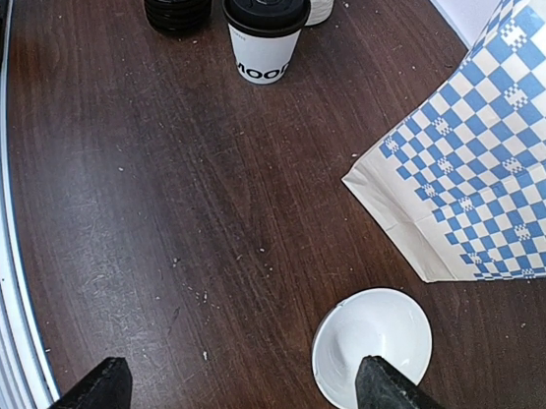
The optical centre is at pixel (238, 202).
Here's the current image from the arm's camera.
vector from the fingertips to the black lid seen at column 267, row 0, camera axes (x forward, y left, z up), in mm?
185, -26, 245
